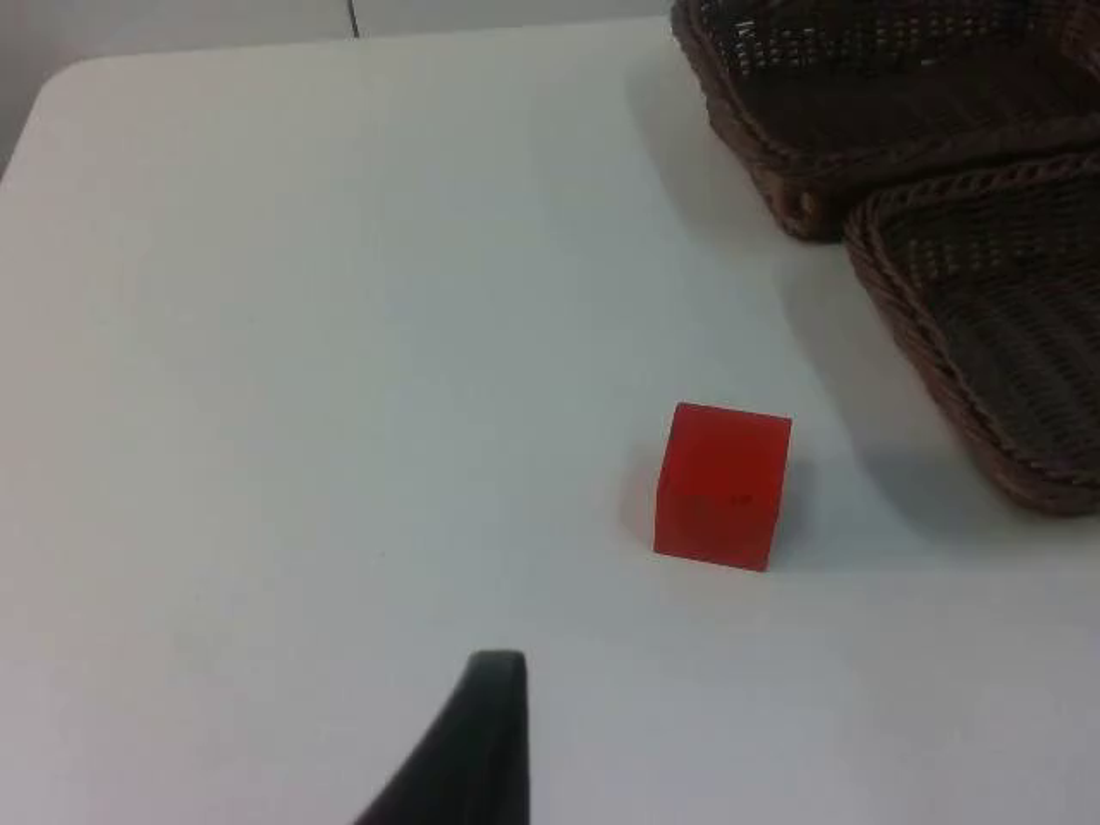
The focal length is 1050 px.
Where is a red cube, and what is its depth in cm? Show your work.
Location: (722, 483)
Edges: (708, 563), (733, 409)
Apparent size = sqrt((733 - 708)^2 + (563 - 409)^2) = 156 px
Actual size ≈ 6.7 cm
Depth = focal length * actual size / apparent size = 1050 * 6.7 / 156 = 45.1 cm
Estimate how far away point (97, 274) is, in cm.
59.4
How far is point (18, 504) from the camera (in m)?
0.492
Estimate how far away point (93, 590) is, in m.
0.461
